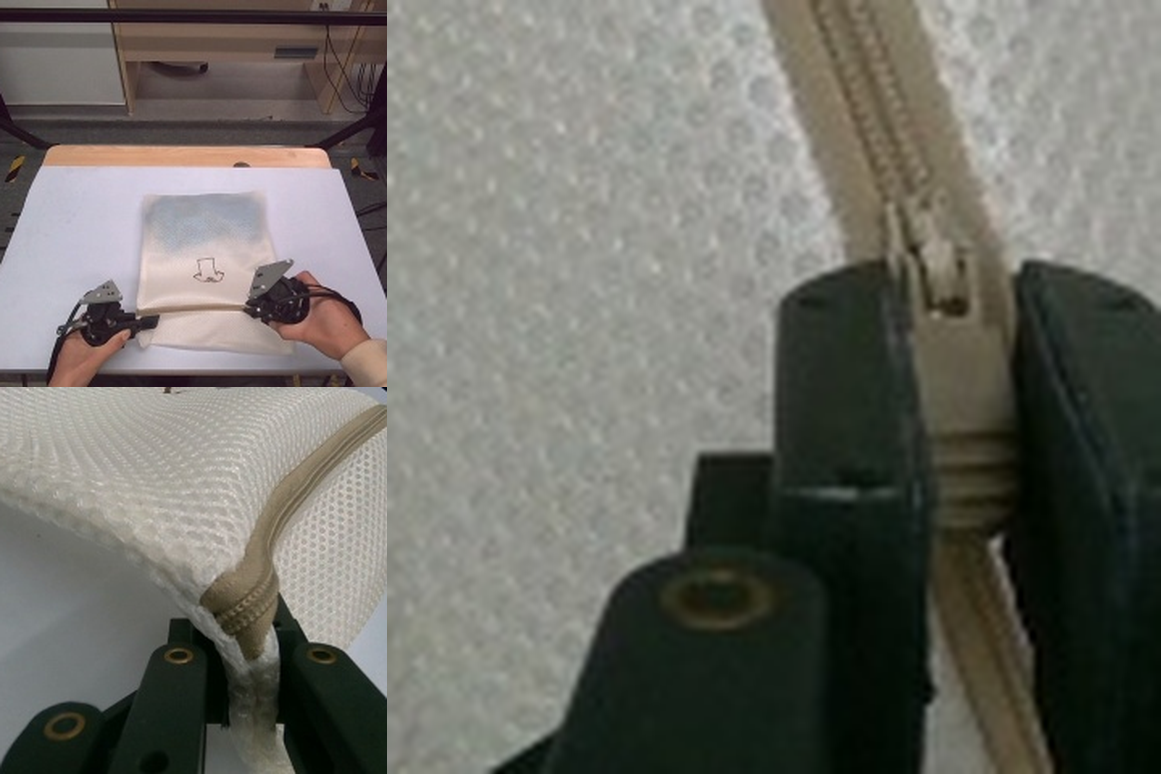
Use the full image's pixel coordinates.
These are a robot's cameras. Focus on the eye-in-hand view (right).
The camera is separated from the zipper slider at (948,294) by 0.10m.
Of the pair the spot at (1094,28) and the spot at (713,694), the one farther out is the spot at (1094,28).
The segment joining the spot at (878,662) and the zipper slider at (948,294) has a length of 0.03m.
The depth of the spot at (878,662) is 0.08m.
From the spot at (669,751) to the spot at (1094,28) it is 0.10m.
